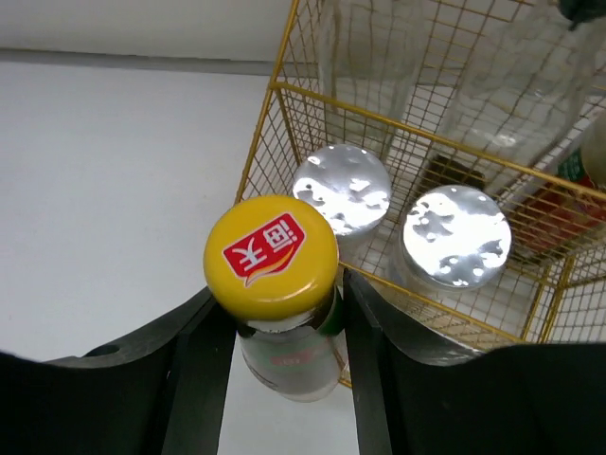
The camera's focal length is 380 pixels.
- Tell me the distance from the viewpoint to pixel [101, 41]. Give it in centimeters. Return JSON.
- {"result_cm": 47.9}
- Please tell me the depth of pixel [150, 103] as seen from the camera. Give it in centimeters. Return JSON.
- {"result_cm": 47.0}
- Give me the range from the camera to pixel [206, 389]. Give it in centimeters. Return JSON.
- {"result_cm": 9.8}
- Please report the distance between the lens and pixel [311, 191]. Give it in centimeters. Return JSON.
- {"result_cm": 21.3}
